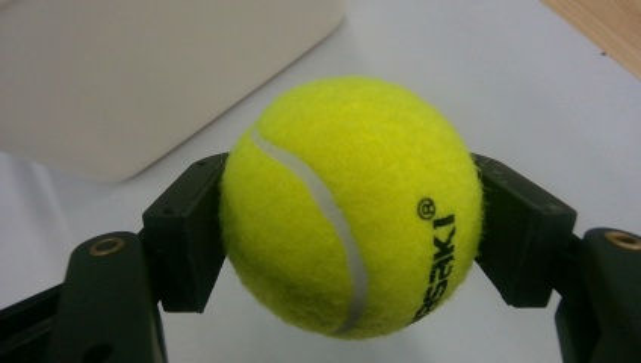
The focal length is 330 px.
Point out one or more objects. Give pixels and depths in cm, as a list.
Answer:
- yellow-green tennis ball (351, 204): 6.7 cm

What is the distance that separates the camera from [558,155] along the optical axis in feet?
0.74

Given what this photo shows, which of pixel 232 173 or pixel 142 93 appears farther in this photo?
pixel 142 93

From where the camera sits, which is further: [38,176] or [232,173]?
[38,176]

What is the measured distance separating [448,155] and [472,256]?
2.6 centimetres

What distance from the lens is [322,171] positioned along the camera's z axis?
0.226ft

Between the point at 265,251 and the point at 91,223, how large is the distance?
9.40 inches

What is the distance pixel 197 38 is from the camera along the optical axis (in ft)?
0.59

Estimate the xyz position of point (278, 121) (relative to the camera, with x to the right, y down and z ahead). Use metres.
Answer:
(-0.010, -0.014, 0.078)

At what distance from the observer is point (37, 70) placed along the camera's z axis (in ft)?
0.46

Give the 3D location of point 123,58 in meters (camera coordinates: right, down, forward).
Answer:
(-0.097, -0.061, 0.161)

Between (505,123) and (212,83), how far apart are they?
0.21 metres

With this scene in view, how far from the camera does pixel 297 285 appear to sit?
0.237 feet

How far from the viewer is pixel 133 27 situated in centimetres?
15.2

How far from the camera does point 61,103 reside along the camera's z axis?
0.16m

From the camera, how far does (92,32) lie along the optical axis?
5.57 inches

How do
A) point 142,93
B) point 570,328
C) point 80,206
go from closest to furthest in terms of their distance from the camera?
point 570,328
point 142,93
point 80,206

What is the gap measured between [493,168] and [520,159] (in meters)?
0.17
